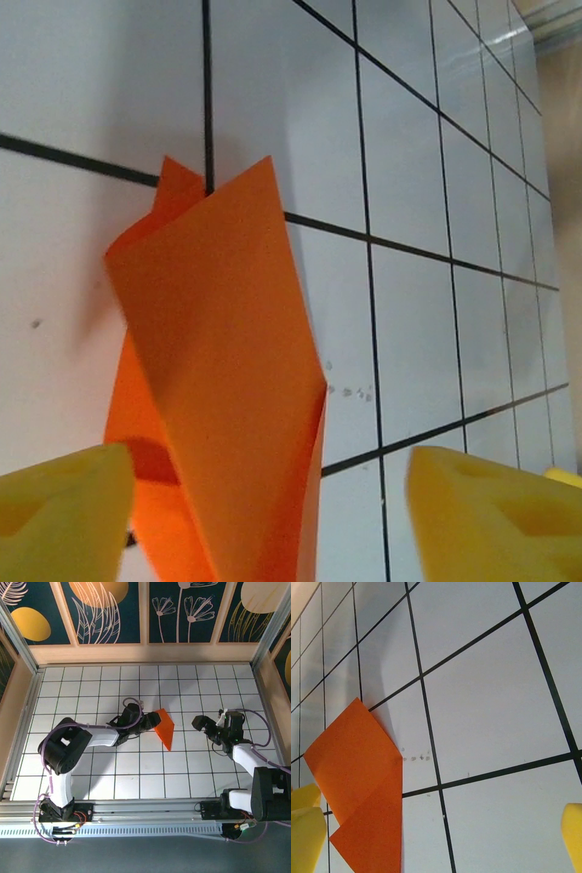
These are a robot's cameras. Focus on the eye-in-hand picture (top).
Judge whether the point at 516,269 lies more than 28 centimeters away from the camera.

yep

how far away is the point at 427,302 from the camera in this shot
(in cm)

27.7 centimeters.

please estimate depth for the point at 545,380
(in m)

0.455 meters, roughly.

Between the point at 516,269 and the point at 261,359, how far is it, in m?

About 0.332 meters apart.

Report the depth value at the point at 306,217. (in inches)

Somewhere near 7.8 inches.

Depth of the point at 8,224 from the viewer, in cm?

10.8 centimeters.

